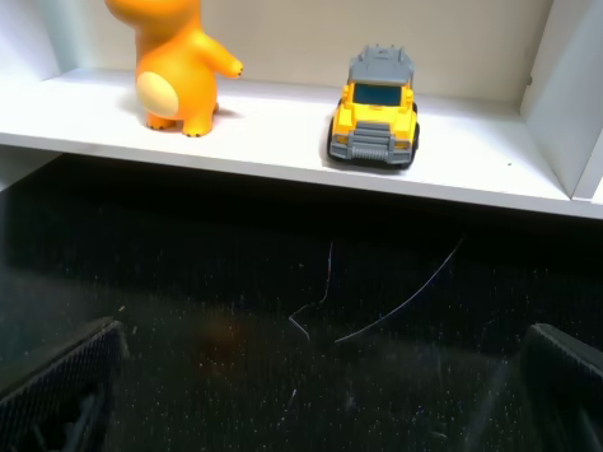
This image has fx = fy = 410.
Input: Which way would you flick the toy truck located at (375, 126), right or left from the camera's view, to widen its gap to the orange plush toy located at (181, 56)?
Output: Right
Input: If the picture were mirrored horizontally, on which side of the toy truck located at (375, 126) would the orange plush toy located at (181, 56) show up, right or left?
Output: Right
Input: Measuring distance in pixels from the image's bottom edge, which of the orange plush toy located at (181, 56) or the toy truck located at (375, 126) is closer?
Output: The toy truck
